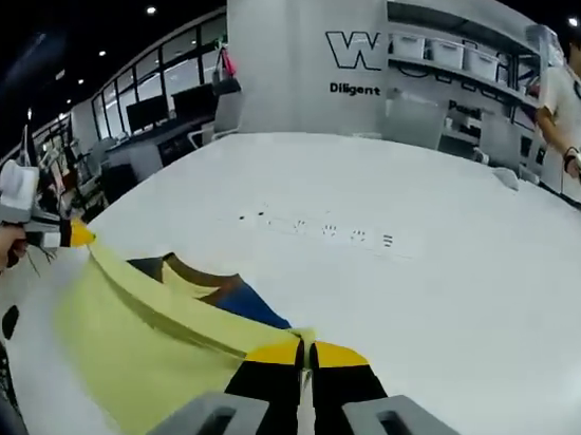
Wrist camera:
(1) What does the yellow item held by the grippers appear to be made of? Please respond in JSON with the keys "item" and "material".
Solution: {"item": "yellow item", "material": "fabric"}
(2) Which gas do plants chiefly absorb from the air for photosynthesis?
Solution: Carbon dioxide
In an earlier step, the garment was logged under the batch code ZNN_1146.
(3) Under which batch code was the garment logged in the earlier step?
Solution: ZNN_1146
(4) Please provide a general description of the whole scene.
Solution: The photo shows a wide white table in an indoor workspace, with yellow fabric being held by grippers on the left and at the bottom. Behind the table are a pale wall bearing dark lettering, shelves with bins, and some monitors. Part of a person is visible at the right edge.
(5) Does the spot at pixel (463, 314) or the spot at pixel (416, 200) sit farther from the camera?
Solution: It would be the spot at pixel (416, 200).
(6) Is it the spot at pixel (420, 205) or the spot at pixel (119, 158) that's farther from the camera?
Solution: The spot at pixel (119, 158) is further.
(7) What's farther from the viewpoint: the point @ (200, 276) or the garment @ (131, 339)?
Solution: The farther one is the point @ (200, 276).
(8) Depth of the spot at pixel (444, 241) from the viewer?
Solution: Around 27.3 cm.
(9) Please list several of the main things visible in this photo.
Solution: Gripper jaws, yellow cloth, table, shelves, monitors, a person
